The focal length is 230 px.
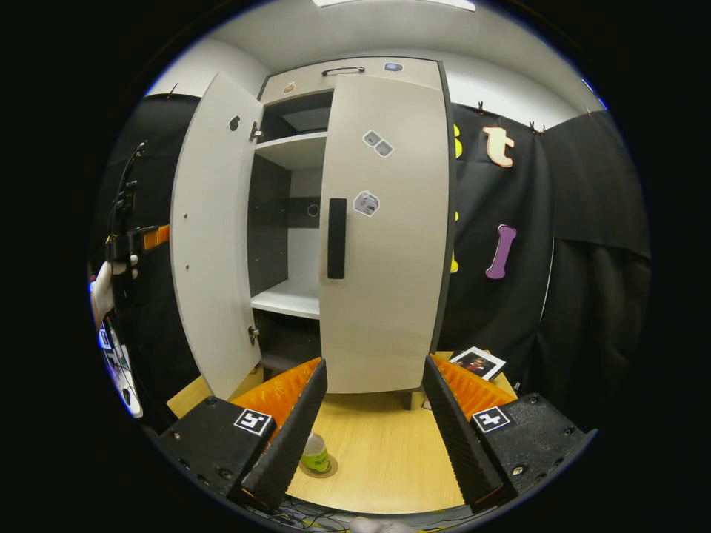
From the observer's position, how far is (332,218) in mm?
386

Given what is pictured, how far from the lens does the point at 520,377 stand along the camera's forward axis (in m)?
0.924

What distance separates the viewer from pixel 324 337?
44.3 centimetres

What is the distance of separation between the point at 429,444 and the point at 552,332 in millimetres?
952

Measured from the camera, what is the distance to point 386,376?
0.463 meters

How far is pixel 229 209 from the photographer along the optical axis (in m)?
0.461

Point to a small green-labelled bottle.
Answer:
[315,453]

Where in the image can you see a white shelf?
(286, 299)

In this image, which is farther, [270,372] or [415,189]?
[270,372]

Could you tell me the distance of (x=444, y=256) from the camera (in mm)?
412

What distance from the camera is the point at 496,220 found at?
865 mm

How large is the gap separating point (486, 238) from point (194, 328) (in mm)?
1115

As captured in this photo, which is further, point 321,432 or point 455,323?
point 455,323

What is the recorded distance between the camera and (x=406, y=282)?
42.8 centimetres

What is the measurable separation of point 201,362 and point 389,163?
616 millimetres

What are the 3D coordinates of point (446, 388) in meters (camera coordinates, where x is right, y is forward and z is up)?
(0.048, 0.093, -0.072)

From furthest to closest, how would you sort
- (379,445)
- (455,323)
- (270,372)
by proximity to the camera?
(455,323) → (270,372) → (379,445)

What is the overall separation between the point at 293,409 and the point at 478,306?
42.41 inches

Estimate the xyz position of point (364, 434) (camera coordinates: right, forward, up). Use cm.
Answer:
(1.3, 40.2, -47.3)
